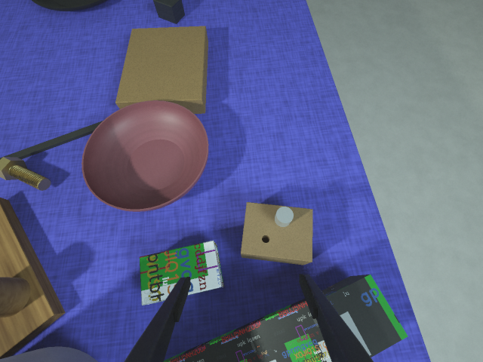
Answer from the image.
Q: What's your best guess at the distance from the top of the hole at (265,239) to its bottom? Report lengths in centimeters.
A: 1.2
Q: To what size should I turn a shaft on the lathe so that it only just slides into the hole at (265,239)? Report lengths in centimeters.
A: 0.7
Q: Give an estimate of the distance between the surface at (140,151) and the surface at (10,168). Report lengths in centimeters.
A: 14.6
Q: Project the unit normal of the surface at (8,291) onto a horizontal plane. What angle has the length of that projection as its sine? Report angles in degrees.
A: 90
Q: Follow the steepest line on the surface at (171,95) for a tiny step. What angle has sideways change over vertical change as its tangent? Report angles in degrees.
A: 90
